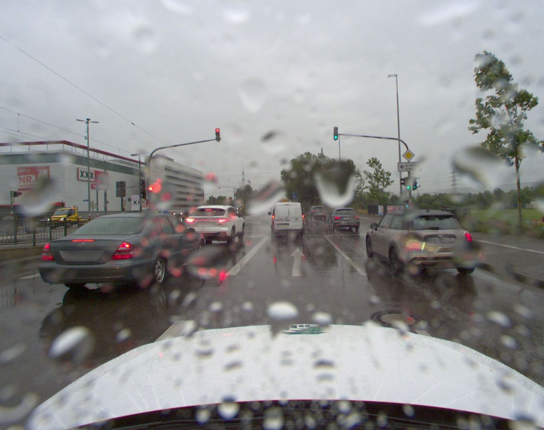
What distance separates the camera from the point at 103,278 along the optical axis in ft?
18.5

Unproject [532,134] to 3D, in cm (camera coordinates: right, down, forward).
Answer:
(1065, -326, 1260)

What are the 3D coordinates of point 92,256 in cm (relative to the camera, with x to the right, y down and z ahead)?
(-298, 67, 575)

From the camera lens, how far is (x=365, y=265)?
8.22m

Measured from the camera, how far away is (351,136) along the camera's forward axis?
69.6 feet

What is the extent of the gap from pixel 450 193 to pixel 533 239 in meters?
9.66

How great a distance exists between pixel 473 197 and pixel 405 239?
1592cm

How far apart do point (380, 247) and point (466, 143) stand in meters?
15.2

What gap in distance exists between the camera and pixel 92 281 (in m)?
5.75

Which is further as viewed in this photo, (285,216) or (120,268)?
(285,216)

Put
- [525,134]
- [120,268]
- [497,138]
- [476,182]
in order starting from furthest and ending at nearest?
[476,182], [497,138], [525,134], [120,268]

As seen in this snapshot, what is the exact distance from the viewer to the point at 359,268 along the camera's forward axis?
799 cm

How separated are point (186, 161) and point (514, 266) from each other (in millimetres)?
10730

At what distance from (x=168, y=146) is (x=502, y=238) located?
19.2 meters

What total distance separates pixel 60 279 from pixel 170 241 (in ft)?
6.74

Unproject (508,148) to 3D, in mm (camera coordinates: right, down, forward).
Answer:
(10885, -3020, 14294)

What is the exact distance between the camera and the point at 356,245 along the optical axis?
19.5 meters

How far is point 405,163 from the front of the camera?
812 inches

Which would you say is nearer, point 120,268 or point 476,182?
point 120,268

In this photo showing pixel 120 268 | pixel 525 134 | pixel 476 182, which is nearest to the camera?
pixel 120 268

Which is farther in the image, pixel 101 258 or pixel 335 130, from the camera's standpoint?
pixel 335 130

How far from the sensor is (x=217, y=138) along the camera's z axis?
70.2 feet

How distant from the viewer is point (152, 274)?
19.6ft
